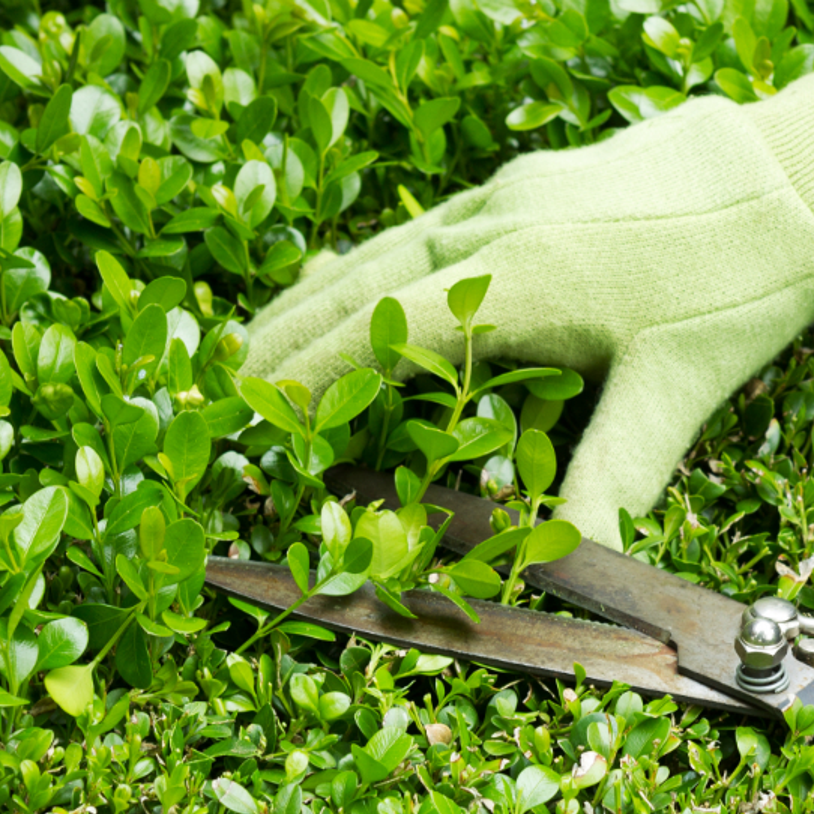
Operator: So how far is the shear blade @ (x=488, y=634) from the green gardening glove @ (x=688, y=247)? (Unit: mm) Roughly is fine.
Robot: 140mm.
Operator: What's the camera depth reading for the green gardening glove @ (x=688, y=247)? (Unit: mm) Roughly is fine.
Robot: 582mm.
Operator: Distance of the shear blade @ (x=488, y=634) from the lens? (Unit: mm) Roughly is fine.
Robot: 520mm.
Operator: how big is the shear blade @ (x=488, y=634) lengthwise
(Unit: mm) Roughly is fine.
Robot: 151mm.
